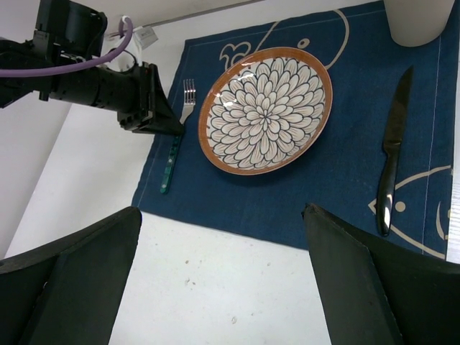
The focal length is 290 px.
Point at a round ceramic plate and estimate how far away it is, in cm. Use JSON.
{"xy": [265, 109], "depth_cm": 43.2}
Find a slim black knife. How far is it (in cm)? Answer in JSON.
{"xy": [392, 159], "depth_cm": 32.6}
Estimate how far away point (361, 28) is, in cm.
40.5
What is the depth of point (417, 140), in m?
0.321
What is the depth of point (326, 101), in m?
0.360
